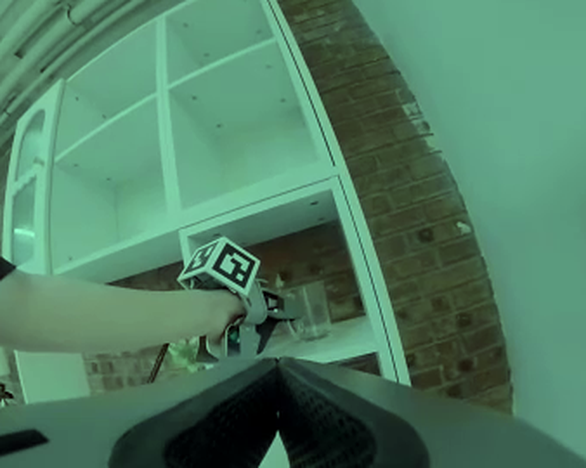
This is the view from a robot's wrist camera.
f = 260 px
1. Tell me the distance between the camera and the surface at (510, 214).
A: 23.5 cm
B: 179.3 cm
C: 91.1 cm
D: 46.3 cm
D
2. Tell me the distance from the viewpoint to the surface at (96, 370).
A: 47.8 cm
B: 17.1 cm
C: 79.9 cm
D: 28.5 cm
C
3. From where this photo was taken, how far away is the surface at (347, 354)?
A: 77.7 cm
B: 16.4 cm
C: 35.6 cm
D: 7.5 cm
C
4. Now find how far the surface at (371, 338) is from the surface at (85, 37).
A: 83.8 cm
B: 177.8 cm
B
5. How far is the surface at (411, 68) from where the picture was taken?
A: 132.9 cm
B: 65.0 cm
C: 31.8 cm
B
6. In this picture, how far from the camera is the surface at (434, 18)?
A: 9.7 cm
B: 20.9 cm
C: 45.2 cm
C
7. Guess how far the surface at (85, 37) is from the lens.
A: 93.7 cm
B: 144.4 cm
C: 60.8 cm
A
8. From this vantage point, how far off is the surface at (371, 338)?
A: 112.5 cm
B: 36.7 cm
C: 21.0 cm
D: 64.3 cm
B
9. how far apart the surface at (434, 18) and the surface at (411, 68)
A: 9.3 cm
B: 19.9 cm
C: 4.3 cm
B
